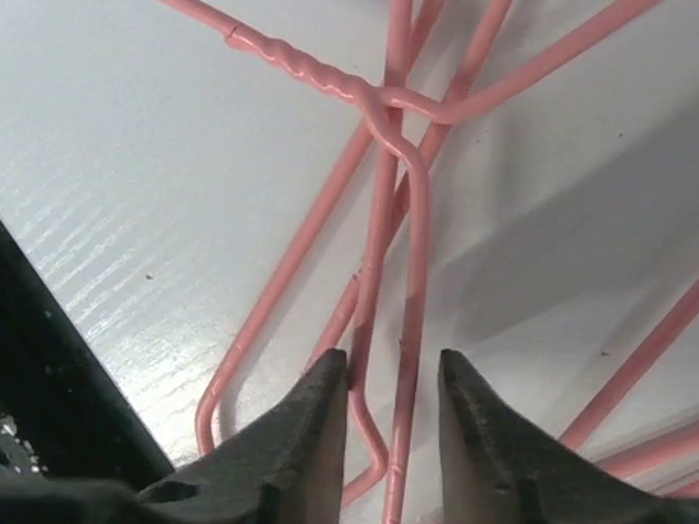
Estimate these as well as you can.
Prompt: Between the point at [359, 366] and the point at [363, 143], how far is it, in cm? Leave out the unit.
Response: 5.4

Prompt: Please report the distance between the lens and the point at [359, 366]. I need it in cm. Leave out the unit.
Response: 16.3

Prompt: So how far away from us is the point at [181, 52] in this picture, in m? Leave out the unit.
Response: 0.165

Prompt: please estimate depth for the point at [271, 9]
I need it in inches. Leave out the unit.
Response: 6.1

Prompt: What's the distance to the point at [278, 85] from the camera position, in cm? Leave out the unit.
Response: 15.8

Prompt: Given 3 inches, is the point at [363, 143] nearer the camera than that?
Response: No.

